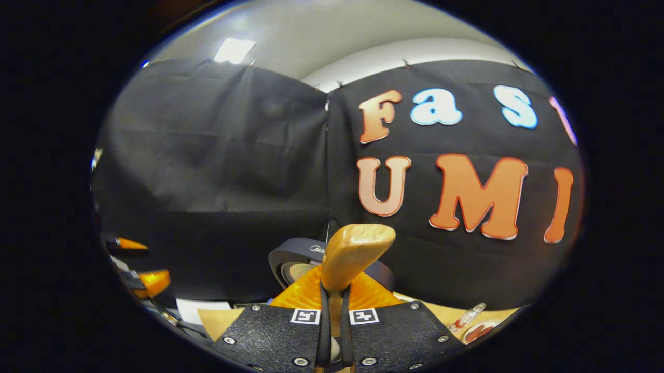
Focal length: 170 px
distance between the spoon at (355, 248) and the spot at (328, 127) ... 1.012 metres
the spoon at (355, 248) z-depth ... 0.078 metres
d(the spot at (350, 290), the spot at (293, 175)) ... 0.885 metres
